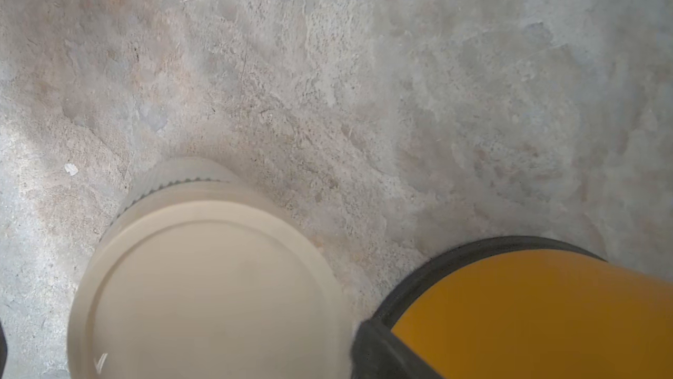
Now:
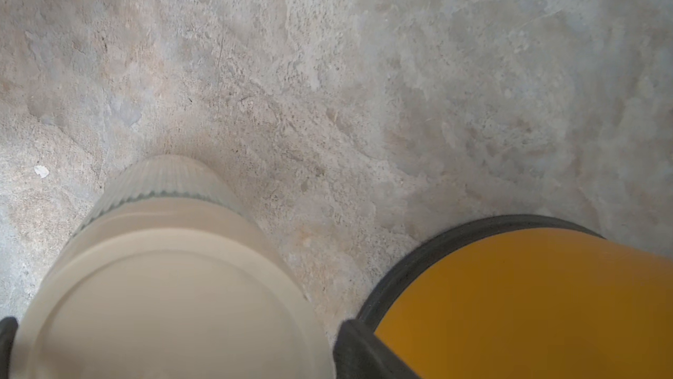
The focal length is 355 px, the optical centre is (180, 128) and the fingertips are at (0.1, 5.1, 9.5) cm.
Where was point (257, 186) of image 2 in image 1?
[273, 194]
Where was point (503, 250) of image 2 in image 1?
[511, 266]
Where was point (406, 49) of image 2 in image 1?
[418, 73]
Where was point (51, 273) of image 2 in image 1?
[101, 245]
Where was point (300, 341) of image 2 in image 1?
[328, 320]
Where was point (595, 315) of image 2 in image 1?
[600, 332]
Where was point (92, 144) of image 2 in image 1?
[120, 146]
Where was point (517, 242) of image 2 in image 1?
[525, 259]
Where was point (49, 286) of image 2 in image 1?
[100, 257]
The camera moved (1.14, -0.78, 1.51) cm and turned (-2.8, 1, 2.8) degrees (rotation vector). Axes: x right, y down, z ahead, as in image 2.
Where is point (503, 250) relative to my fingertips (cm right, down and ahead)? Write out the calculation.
Match in image 1: (511, 266)
Lens distortion: small
Without the rotation = (511, 266) rotated by (2.8, -1, -2.8) degrees = (500, 229)
Parallax in y = 229 - 250 = -21 px
Pixels from centre = 229 - 128 = 101 px
Depth = (focal length * move down - pixels from centre * move ahead) / parallax = (355 * (-0.78) - 101 * 1.51) / (-21) = (-276.9 - 152.51) / (-21) = -429.41 / (-21) = 20.4 cm
Right of the camera ≈ 18.6 cm
Down from the camera ≈ 6.5 cm
From the fingertips = (right, down, depth) - fingertips = (18.6, 6.5, 20.4) - (0.1, 5.1, 9.5) = (18.5, 1.4, 10.9) cm
Is that point where the fingertips would close? no
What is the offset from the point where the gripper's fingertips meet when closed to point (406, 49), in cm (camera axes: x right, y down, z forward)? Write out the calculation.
Match in image 1: (418, 73)
Lens distortion: small
Without the rotation = (418, 73) rotated by (2.8, -1, -2.8) degrees = (408, 44)
Parallax in y = 44 - 49 = -5 px, too small to triangulate
Depth ≈ 23.2 cm
Right of the camera ≈ 14.8 cm
Down from the camera ≈ -4.8 cm
From the fingertips = (right, down, depth) - fingertips = (14.8, -4.8, 23.2) - (0.1, 5.1, 9.5) = (14.7, -9.9, 13.7) cm
Is that point where the fingertips would close? no
